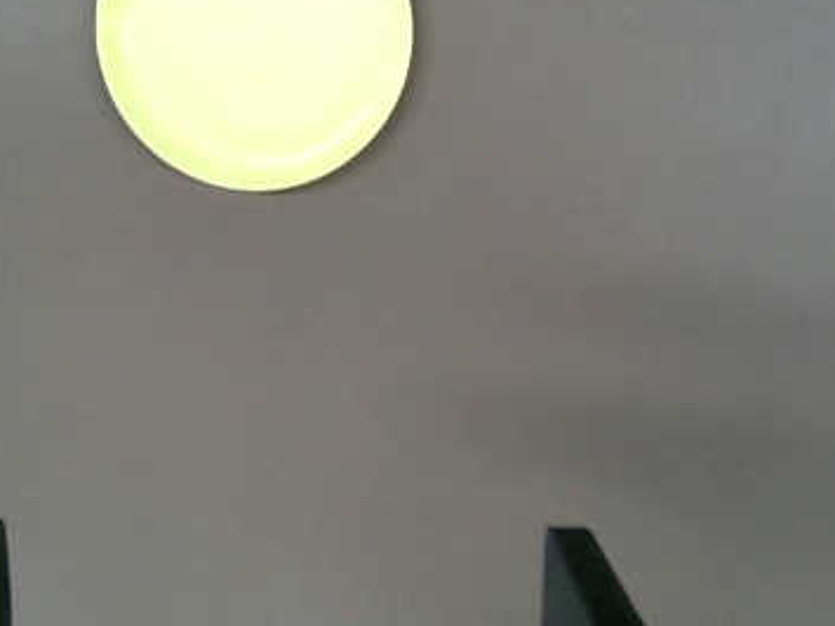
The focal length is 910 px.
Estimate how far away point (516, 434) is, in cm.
58.1
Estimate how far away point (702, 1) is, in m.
0.53
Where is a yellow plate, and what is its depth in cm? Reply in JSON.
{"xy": [255, 24], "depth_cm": 54.0}
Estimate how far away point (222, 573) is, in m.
0.61
